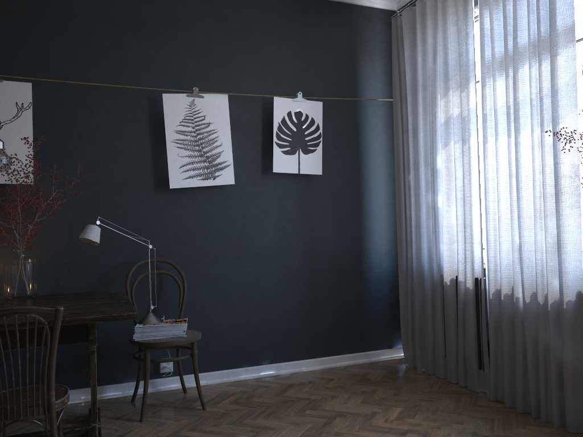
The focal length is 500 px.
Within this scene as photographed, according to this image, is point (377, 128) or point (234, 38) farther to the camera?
point (377, 128)

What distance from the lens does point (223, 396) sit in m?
3.34

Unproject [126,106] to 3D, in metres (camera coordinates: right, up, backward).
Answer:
(-1.14, 0.83, -3.49)

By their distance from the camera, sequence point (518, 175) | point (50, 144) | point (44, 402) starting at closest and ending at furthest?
point (44, 402)
point (518, 175)
point (50, 144)

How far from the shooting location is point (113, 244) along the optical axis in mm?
3435

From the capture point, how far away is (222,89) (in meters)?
3.74

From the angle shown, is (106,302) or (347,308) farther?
(347,308)

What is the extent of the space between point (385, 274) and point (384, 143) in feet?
3.61

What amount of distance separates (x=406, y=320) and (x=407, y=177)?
1123mm

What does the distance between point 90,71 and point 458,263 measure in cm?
280

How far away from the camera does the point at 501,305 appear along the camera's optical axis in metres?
3.00

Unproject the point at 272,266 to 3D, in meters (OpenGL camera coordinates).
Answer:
(-0.15, -0.30, -3.85)

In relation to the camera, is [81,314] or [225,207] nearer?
[81,314]

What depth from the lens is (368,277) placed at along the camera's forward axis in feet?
13.6

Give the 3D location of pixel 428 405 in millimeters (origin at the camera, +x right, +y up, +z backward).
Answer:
(829, -1083, -3055)

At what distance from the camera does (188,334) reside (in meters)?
3.15

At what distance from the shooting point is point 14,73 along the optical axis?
324cm

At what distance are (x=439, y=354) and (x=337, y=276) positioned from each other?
3.18 feet

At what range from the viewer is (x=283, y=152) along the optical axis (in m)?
3.79

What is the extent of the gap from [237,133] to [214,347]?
1.59m

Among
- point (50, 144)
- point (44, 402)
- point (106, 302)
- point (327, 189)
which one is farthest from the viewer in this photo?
point (327, 189)

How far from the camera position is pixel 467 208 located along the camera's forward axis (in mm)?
3284

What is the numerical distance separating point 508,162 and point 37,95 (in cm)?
297
